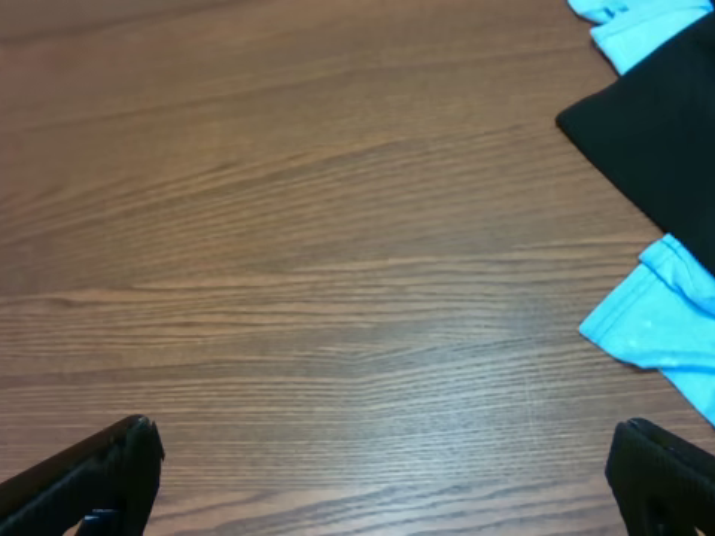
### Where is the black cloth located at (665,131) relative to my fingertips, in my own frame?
21.8 centimeters right, then 1.1 centimeters up, then 31.6 centimeters forward

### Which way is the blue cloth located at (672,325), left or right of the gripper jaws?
right

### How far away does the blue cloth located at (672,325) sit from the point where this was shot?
about 31.9 centimeters

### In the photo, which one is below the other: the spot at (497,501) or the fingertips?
the spot at (497,501)

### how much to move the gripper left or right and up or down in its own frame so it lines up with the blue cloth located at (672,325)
19.0 centimeters right, then 9.7 centimeters down

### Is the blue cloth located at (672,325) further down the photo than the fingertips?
no

